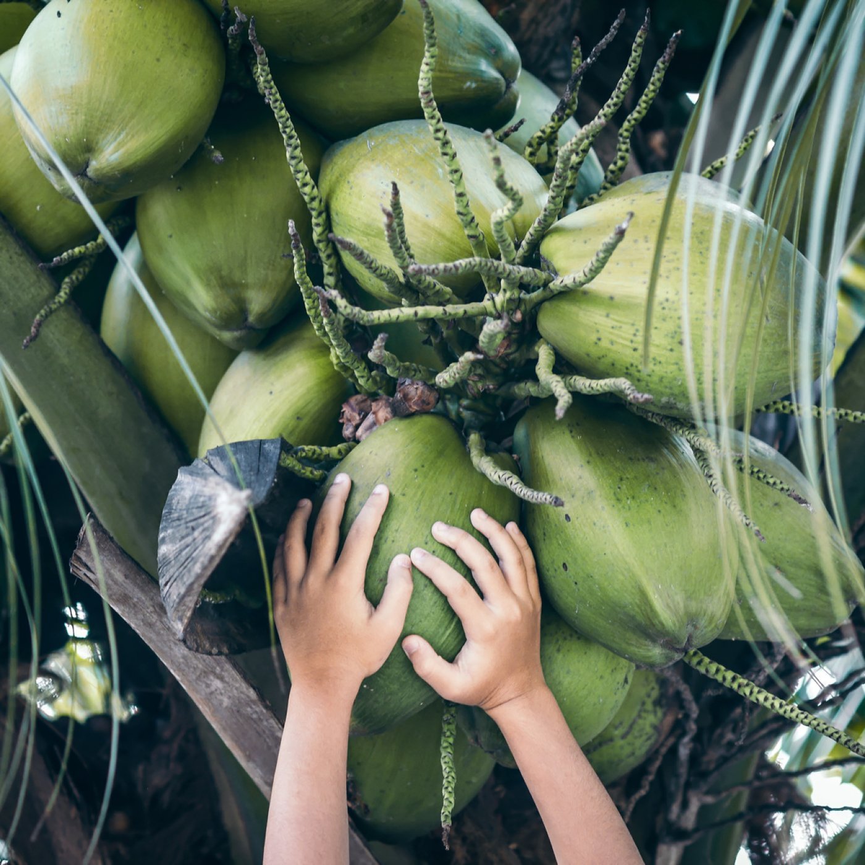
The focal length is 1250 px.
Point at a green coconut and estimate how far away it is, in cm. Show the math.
Location: (408, 526)
Opposite edges: (397, 723), (428, 414)
Span in the image = √((428 − 397)² + (723 − 414)²) = 311 px
Actual span ≈ 20.6 cm
Distance = focal length × actual span / span in the image = 1250 × 20.6 / 311 = 82.8 cm
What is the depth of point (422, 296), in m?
0.793
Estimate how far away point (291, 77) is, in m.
0.887
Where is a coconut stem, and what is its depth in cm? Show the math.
Location: (296, 164)
Opposite edges: (249, 21), (337, 285)
Span in the image = √((337 − 249)² + (285 − 21)²) = 278 px
Actual span ≈ 17.9 cm
Distance = focal length × actual span / span in the image = 1250 × 17.9 / 278 = 80.5 cm
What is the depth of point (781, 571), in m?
0.865
